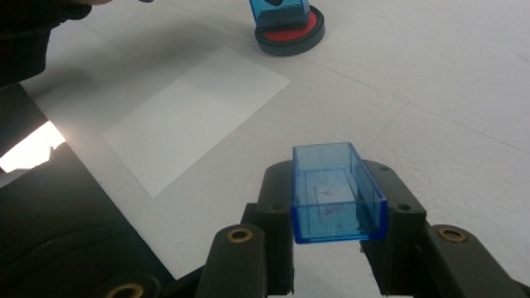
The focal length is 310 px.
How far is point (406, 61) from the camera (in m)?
0.257
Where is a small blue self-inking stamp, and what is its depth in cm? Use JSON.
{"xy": [290, 20], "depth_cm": 28.2}
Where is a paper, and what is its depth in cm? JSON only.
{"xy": [168, 132], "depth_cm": 26.5}
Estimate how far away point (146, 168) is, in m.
0.247
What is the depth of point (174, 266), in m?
0.196
